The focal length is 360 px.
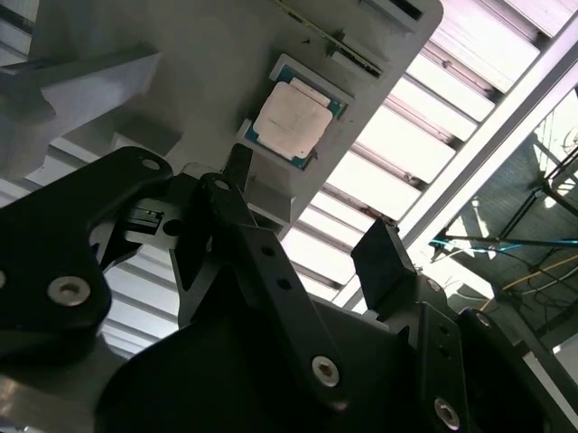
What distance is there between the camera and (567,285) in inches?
53.06

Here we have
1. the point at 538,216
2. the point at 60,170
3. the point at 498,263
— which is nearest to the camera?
the point at 60,170

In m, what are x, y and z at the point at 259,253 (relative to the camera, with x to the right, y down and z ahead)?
(-0.007, 0.009, 0.087)

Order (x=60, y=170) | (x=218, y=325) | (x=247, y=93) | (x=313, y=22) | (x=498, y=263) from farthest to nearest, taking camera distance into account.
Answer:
(x=498, y=263) > (x=60, y=170) > (x=247, y=93) > (x=313, y=22) > (x=218, y=325)

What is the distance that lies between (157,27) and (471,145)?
233 millimetres

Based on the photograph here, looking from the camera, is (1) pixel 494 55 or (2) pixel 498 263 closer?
(1) pixel 494 55

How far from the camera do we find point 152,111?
25.1cm

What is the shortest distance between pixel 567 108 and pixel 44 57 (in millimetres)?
1295

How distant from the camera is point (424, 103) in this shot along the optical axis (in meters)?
0.251

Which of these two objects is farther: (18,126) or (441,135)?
(441,135)

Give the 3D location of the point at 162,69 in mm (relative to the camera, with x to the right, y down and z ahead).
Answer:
(-84, -96, 237)

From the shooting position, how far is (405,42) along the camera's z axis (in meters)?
0.226

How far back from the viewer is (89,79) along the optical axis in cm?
15.8

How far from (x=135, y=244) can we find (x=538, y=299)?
1670 mm

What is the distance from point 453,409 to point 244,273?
0.168 ft

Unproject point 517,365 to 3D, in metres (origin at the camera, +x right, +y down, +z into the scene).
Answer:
(0.064, 0.042, 0.098)

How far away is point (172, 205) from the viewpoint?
104 mm

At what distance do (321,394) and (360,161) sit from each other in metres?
0.230

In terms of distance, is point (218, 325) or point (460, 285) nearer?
point (218, 325)

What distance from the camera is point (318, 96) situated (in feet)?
0.757

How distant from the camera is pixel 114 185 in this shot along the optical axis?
9.0 centimetres

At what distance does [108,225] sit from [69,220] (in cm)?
1.3

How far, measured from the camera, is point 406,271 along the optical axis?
12.7 centimetres
